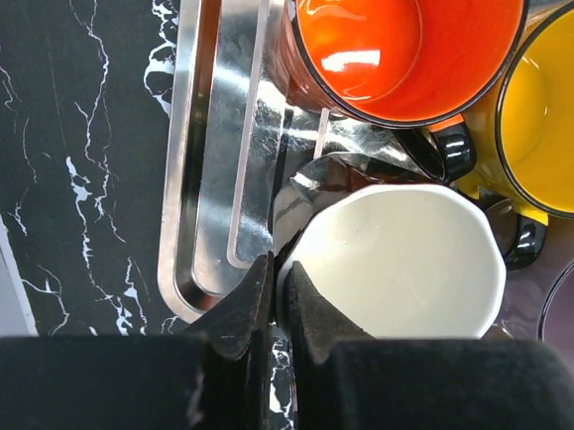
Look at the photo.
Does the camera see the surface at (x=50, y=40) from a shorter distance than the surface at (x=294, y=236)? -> No.
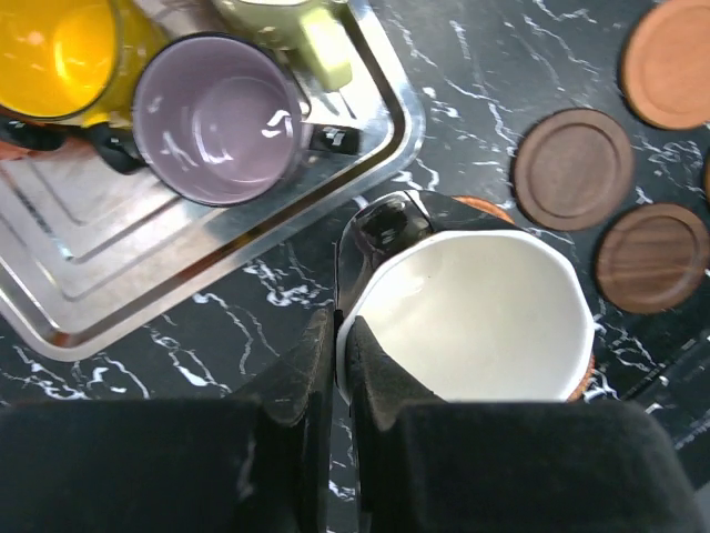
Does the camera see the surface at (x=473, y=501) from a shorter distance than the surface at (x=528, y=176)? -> Yes.
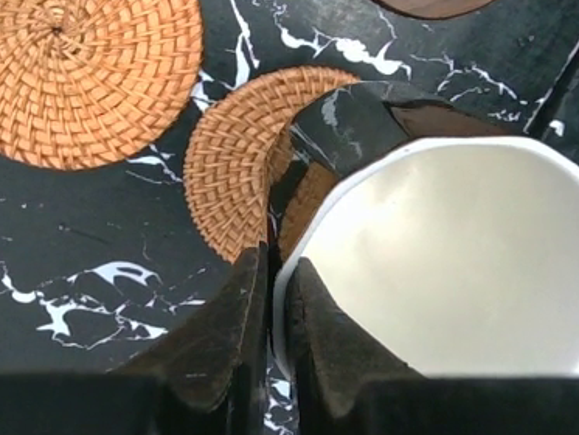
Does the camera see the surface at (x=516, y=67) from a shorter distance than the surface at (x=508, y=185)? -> No.
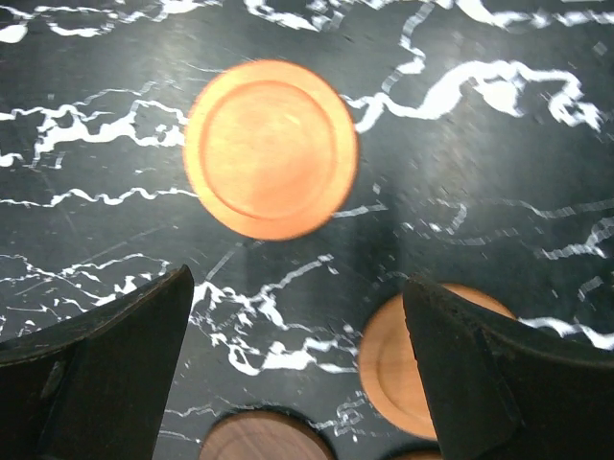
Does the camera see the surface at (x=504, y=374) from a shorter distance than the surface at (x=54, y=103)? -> Yes.
